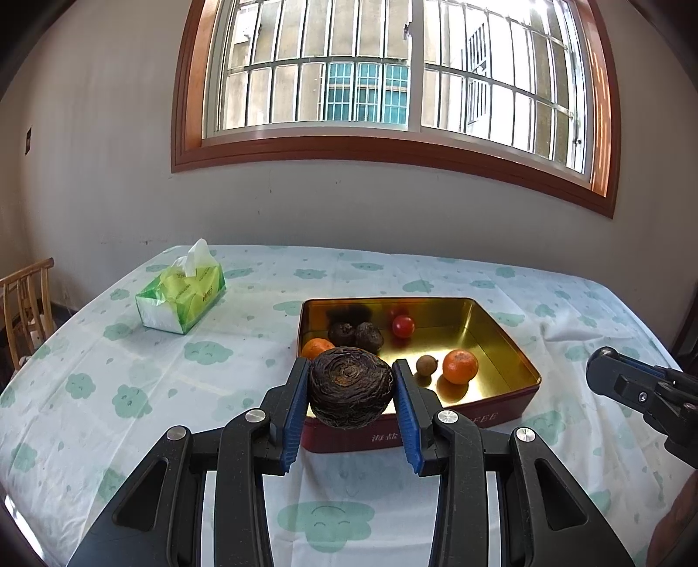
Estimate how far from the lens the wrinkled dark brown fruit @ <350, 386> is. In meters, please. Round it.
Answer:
0.10
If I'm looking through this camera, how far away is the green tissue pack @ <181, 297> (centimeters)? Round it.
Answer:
32
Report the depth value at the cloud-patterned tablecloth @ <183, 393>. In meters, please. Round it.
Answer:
0.24
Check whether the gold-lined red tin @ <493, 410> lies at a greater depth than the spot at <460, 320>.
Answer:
nope
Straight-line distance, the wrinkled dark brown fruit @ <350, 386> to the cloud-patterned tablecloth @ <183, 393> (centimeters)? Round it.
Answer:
23
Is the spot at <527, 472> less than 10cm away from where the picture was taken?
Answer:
yep
